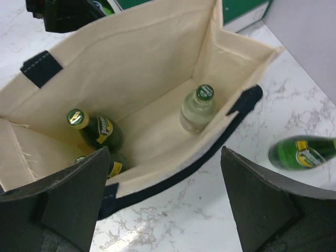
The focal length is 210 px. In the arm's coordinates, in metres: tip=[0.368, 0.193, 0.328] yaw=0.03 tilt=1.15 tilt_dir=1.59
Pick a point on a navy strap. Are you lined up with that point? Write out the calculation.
Navy strap: at (246, 101)
Spot straight below the gripper: (164, 164)
Offset right in the picture ≈ 0.088 m
Offset up in the picture ≈ 0.064 m
Picture right, in the arm's axes = (cos(yaw), sin(yaw)) = (cos(0.03), sin(0.03)) = (1.000, 0.030)
Picture up, in the arm's axes = (-sin(yaw), cos(yaw)) = (-0.030, 1.000)
Move = offset right × picture right + offset up × picture up = 0.088 × (1.000, 0.030) + 0.064 × (-0.030, 1.000) = (0.086, 0.067) m
Target = tip + move = (0.368, 0.193) + (0.086, 0.067) = (0.454, 0.260) m
Length of the move = √(0.086² + 0.067²) = 0.109 m
Lined up (within 0.02 m)? 0.109 ≥ 0.02, so no
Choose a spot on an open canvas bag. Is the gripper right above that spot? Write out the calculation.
Open canvas bag: at (132, 63)
Spot straight below the gripper: (164, 164)
Offset right in the picture ≈ -0.050 m
Offset up in the picture ≈ 0.168 m
Picture right, in the arm's axes = (cos(yaw), sin(yaw)) = (cos(0.03), sin(0.03)) = (1.000, 0.030)
Picture up, in the arm's axes = (-sin(yaw), cos(yaw)) = (-0.030, 1.000)
Move = offset right × picture right + offset up × picture up = -0.050 × (1.000, 0.030) + 0.168 × (-0.030, 1.000) = (-0.055, 0.167) m
Target = tip + move = (0.368, 0.193) + (-0.055, 0.167) = (0.313, 0.360) m
Length of the move = √((-0.055)² + 0.167²) = 0.176 m
Lined up (within 0.02 m)? 0.176 ≥ 0.02, so no
